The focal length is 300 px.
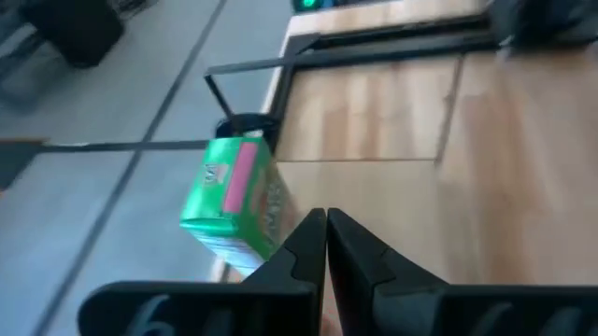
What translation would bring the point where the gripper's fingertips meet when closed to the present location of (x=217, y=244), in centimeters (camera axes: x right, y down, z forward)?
(-6.7, 3.1, 9.4)

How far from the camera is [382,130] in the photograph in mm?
406

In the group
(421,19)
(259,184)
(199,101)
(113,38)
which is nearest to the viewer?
(259,184)

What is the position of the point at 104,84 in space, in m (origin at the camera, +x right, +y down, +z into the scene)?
(-1.647, -0.721, 2.507)

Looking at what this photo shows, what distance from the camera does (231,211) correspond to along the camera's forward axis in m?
0.183

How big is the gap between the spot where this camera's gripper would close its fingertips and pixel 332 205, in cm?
20.0

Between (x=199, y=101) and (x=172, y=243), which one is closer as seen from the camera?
(x=172, y=243)

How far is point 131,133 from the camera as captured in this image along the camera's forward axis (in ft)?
6.573

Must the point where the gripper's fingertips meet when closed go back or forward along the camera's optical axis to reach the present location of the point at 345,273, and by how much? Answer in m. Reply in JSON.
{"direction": "back", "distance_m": 0.031}

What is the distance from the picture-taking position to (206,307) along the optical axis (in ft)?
0.115

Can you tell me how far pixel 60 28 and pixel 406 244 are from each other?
10.700 ft

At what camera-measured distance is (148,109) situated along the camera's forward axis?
212.6 centimetres

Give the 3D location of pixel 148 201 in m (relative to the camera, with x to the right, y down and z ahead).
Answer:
(-0.818, 0.164, 1.610)

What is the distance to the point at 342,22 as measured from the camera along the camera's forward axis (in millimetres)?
555

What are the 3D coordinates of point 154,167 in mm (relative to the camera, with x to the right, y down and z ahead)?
(-851, -17, 1752)

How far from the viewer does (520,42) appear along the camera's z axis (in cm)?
41.5

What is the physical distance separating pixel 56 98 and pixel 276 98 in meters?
2.966

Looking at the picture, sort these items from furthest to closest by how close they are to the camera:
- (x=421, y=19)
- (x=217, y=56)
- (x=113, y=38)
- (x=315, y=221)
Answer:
(x=113, y=38)
(x=217, y=56)
(x=421, y=19)
(x=315, y=221)

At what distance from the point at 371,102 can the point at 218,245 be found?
1.050ft

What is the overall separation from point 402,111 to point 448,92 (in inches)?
2.70

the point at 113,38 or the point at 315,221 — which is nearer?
the point at 315,221

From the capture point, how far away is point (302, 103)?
47.4 cm

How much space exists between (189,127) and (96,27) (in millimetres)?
1768

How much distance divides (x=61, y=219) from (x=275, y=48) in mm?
1727

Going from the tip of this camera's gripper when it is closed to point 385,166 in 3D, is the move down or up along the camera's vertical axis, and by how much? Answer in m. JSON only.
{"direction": "up", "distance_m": 0.023}

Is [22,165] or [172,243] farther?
[22,165]

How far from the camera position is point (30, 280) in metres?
1.496
